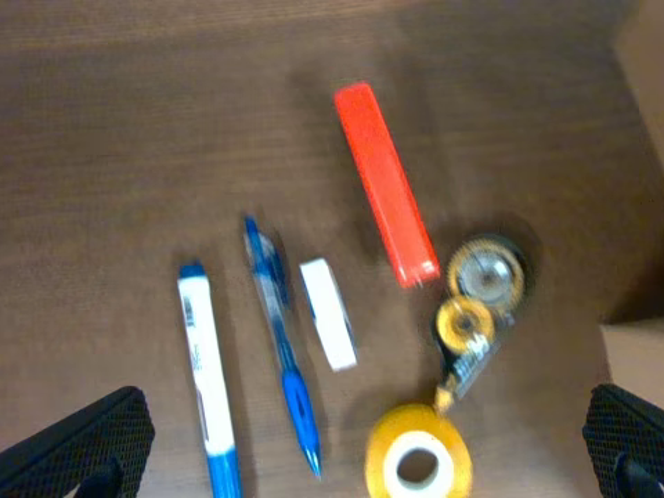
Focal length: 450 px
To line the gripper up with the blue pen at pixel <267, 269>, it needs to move 0.06 m to the left.
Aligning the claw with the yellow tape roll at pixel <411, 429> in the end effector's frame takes 0.02 m to the right and 0.11 m down.
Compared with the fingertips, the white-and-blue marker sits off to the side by 0.10 m to the left.
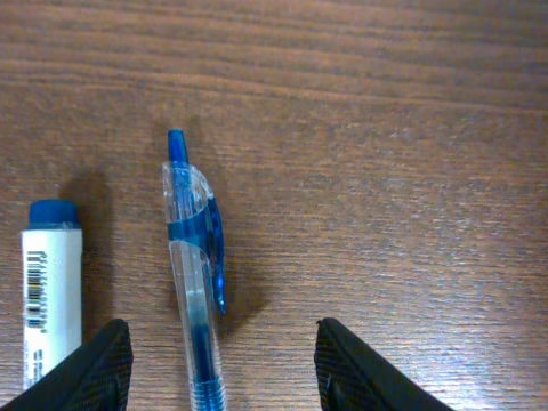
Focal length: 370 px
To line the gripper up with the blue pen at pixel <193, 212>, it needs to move 0.01 m to the left.
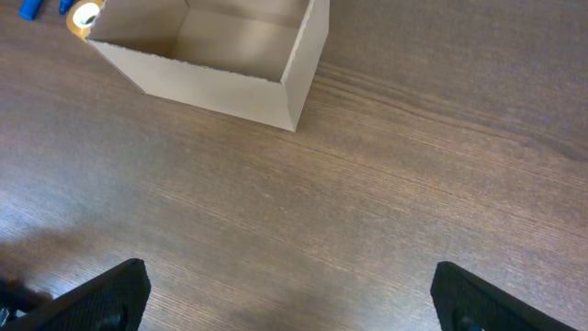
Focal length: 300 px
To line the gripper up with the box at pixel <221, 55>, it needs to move 0.09 m to the left.
